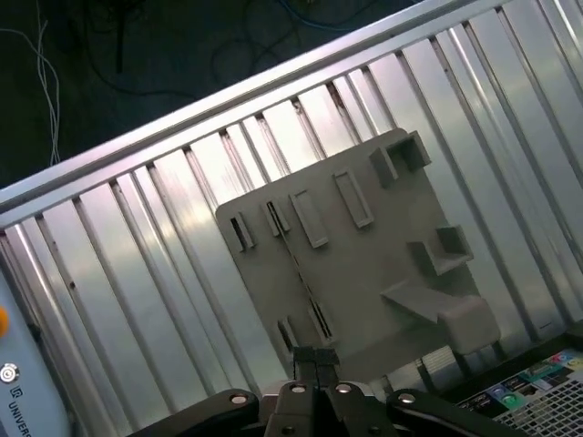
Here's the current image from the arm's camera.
**Please report the distance between the lens and the spot at pixel (445, 213). In centimetres, please.**
36.3 centimeters.

**Please report the distance between the lens and the grey holder plate located at (383, 247). In centimetres, please.**
35.3 centimeters.

**Please report the distance between the lens and the spot at pixel (574, 369). In centimetres, please.**
31.4 centimeters.

**Please report the distance between the lens and the spot at pixel (19, 112). In centimetres, please.**
119.2 centimeters.

**Please report the distance between the lens and the spot at pixel (371, 122). In centimetres, please.**
36.7 centimeters.

**Please report the distance between the lens and the spot at pixel (323, 216). In centimetres, please.**
35.2 centimeters.

**Would you say the spot at pixel (230, 403) or the spot at pixel (395, 125) is farther from the camera?**
The spot at pixel (395, 125).

